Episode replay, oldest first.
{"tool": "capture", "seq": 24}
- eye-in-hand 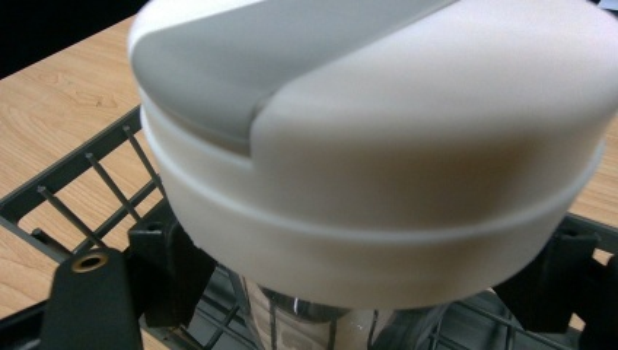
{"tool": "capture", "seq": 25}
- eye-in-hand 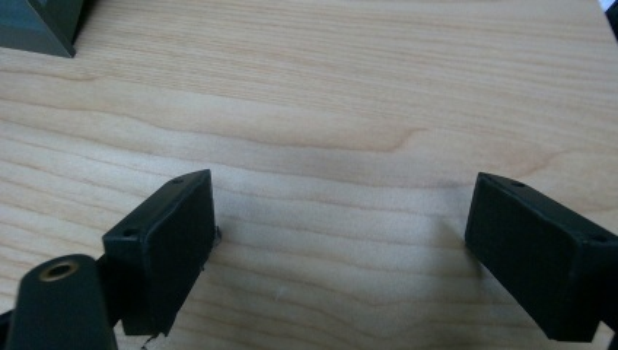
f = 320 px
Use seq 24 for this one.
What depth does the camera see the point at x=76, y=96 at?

Approx. 33 cm

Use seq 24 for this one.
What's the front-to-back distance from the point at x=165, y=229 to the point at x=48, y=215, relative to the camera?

Approx. 16 cm

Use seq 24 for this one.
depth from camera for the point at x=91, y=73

Approx. 36 cm

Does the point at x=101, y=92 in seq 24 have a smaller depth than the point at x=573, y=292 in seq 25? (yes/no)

No

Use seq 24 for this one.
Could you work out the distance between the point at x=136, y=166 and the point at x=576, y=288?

Approx. 28 cm

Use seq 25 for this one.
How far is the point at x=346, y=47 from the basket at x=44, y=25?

Approx. 13 cm

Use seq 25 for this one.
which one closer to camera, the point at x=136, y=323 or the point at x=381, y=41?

The point at x=136, y=323

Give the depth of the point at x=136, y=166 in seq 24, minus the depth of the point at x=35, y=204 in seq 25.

15 cm

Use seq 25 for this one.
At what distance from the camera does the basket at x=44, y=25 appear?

Approx. 13 cm

